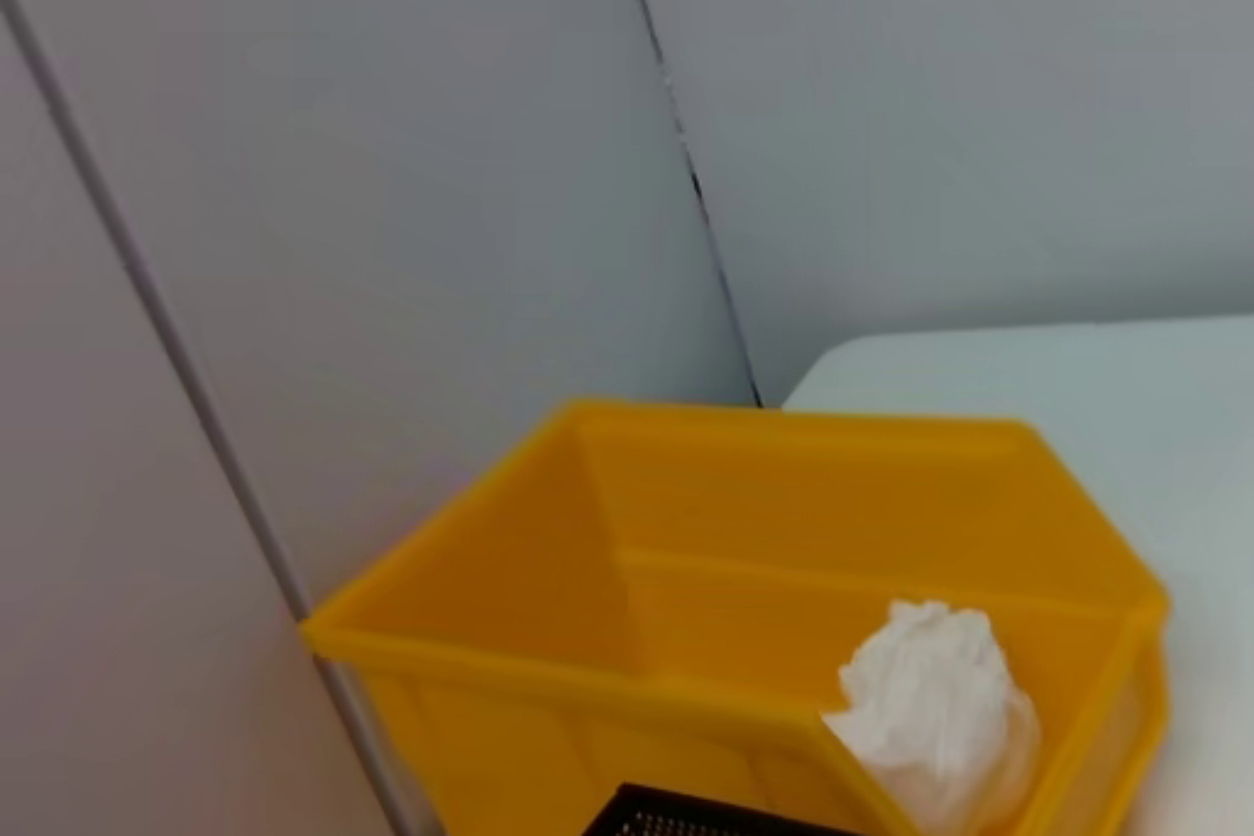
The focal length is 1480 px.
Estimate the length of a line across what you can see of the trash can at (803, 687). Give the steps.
Physical size ≈ 24.3 cm
Edges: (353, 667), (1167, 704)
Size in pixels = √((1167 - 353)² + (704 - 667)²) = 815 px
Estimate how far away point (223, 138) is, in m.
0.472
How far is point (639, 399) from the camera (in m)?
0.737
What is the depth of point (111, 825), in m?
0.421
